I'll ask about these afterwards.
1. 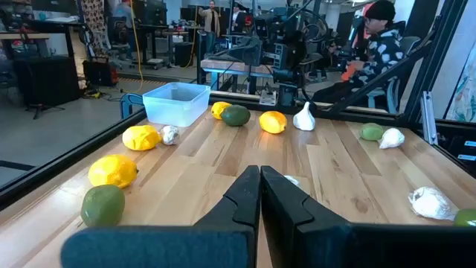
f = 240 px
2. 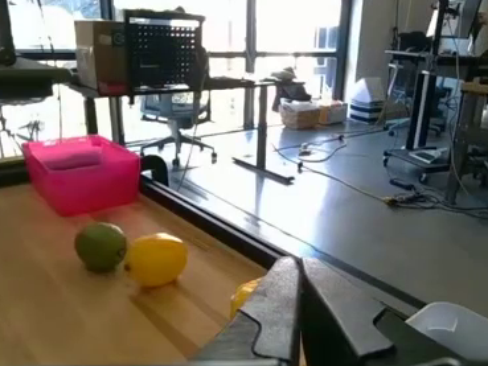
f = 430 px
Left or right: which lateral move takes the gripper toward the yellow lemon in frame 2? left
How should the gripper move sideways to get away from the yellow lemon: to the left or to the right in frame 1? right
